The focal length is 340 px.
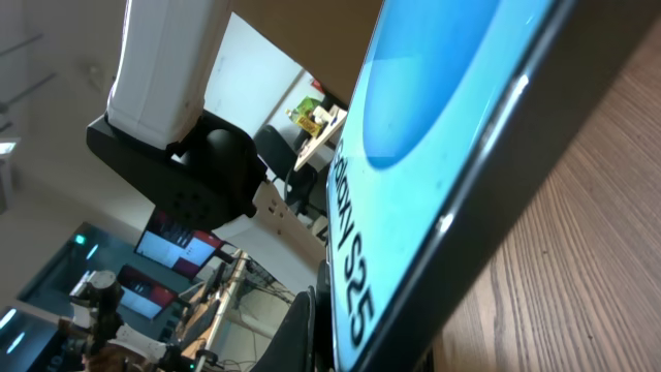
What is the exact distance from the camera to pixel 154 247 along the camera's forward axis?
83.45 inches

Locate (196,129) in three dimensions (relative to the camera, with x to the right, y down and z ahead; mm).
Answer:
(-113, -48, 289)

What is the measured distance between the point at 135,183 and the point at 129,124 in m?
0.051

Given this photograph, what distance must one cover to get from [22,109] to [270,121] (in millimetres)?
2394

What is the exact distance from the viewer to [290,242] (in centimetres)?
33.8

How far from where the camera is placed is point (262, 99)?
10.231ft

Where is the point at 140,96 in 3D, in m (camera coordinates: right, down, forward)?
(-0.135, -0.064, 0.240)

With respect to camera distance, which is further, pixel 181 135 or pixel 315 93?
pixel 315 93

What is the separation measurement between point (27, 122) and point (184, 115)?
13.741ft

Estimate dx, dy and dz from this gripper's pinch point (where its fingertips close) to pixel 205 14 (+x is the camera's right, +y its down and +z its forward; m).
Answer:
(-0.077, -0.142, 0.116)

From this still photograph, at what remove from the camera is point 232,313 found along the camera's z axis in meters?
1.726

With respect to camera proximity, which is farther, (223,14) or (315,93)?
(315,93)

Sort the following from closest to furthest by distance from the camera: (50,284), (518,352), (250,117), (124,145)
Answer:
1. (124,145)
2. (518,352)
3. (250,117)
4. (50,284)

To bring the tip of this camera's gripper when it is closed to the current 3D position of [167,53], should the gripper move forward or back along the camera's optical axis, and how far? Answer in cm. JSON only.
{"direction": "forward", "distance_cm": 12.8}

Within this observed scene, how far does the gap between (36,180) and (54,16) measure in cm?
179.0

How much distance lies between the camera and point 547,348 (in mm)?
351

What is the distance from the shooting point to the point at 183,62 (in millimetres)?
228

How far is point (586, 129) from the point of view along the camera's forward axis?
0.455m

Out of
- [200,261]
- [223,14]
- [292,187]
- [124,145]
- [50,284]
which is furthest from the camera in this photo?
[50,284]

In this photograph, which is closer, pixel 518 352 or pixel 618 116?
pixel 518 352

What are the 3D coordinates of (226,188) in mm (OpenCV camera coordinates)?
(-85, 3, 281)

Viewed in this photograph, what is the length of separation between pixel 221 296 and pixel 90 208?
114.43 inches

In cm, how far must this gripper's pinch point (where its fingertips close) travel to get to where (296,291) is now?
29.4

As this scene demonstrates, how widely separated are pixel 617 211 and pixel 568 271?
0.274ft

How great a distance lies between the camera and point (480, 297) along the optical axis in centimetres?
45.3

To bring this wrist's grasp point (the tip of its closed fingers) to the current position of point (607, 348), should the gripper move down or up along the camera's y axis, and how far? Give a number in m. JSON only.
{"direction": "down", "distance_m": 0.118}

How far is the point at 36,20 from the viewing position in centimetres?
280.6
